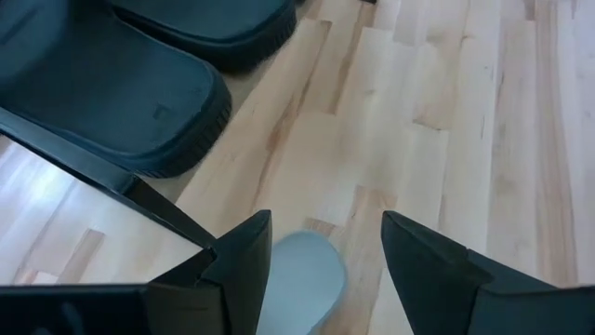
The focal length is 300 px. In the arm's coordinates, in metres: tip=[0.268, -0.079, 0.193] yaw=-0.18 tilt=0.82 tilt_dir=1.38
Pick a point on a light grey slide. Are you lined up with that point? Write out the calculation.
Light grey slide: at (297, 278)
Where the gripper would land, going straight down: (310, 281)
Gap right in the picture ≈ -0.012 m
Gap up in the picture ≈ 0.003 m
Picture right, in the arm's axes = (cos(yaw), sin(yaw)) = (cos(-0.18), sin(-0.18)) = (0.984, -0.179)
Picture up, in the arm's axes = (-sin(yaw), cos(yaw)) = (0.179, 0.984)
Move = gap right · picture right + gap up · picture up = -0.012 · (0.984, -0.179) + 0.003 · (0.179, 0.984) = (-0.011, 0.005) m
Goal = tip + move = (0.268, -0.079) + (-0.011, 0.005) = (0.257, -0.074) m
Distance to move = √((-0.011)² + 0.005²) = 0.012 m
Lined up (within 0.02 m)? 0.012 < 0.02, so yes
